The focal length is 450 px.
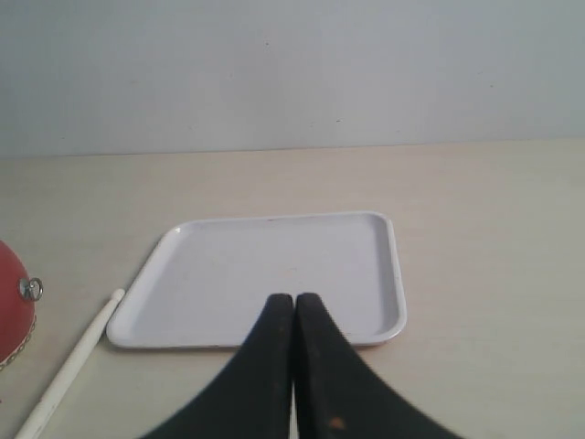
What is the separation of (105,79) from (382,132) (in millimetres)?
450

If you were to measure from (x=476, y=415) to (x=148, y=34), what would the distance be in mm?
637

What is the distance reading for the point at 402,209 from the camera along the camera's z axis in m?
0.523

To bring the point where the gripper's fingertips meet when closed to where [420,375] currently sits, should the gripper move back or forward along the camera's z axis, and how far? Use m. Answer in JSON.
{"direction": "forward", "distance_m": 0.209}

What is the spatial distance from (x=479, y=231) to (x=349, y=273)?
147mm

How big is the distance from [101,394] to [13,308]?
111mm

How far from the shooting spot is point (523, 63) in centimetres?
59.0

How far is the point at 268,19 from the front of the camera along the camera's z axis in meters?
0.627

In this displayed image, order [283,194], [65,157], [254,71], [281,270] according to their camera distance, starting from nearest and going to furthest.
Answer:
1. [281,270]
2. [283,194]
3. [254,71]
4. [65,157]

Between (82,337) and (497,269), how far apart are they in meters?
0.377

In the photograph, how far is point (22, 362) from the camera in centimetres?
39.4

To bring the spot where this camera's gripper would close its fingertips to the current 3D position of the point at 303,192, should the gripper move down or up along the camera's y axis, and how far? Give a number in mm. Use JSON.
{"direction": "up", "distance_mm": 46}

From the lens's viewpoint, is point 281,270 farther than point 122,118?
No

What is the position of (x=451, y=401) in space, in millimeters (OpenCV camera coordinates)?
(109, 136, 309)

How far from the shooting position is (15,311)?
38.6cm

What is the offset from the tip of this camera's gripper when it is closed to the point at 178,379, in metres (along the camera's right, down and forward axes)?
(-0.089, 0.105, 0.235)

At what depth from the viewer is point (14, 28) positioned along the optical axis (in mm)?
717

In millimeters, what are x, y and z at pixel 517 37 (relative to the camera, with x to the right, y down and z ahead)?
(287, -207, 574)

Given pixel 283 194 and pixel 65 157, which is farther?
pixel 65 157

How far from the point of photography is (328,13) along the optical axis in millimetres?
606

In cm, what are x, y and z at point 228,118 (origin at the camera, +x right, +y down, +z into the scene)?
(-9.9, -13.3, 72.3)

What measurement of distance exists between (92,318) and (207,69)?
40.7 cm

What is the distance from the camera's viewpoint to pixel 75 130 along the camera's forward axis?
0.800 meters

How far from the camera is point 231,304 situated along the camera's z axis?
0.419 metres

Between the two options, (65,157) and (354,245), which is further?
(65,157)

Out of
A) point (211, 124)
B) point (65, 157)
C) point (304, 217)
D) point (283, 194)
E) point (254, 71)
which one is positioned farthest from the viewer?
point (65, 157)

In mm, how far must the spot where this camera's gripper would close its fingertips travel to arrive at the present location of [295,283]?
314
